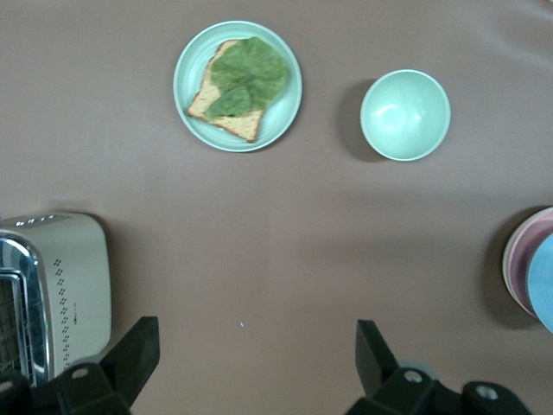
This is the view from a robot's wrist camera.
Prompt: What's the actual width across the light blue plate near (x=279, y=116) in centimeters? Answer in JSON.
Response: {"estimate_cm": 20.3}

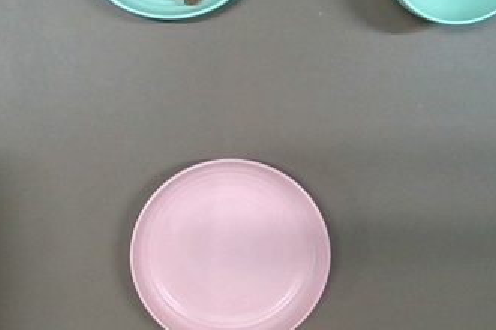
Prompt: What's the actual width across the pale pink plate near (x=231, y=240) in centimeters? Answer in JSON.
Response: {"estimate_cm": 19.9}

